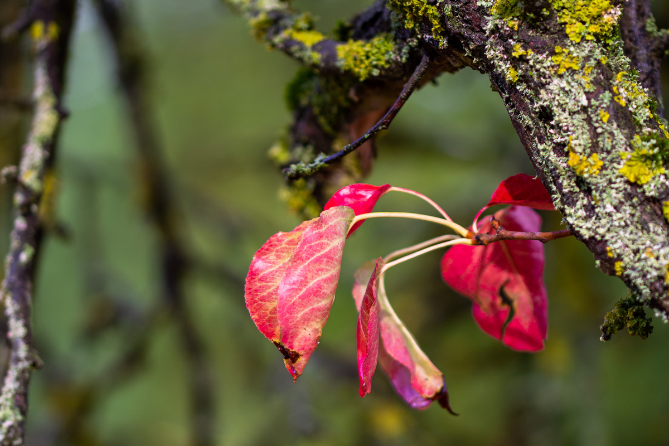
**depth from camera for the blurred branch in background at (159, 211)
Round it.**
0.64m.

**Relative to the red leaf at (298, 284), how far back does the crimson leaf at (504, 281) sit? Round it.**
0.06m.

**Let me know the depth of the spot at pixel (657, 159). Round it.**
0.21m.

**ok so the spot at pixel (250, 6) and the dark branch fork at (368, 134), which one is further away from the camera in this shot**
The spot at pixel (250, 6).

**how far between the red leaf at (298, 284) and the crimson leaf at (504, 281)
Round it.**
0.09m.

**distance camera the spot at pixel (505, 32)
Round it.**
0.22m.

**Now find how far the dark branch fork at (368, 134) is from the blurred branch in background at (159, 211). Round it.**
0.46m.

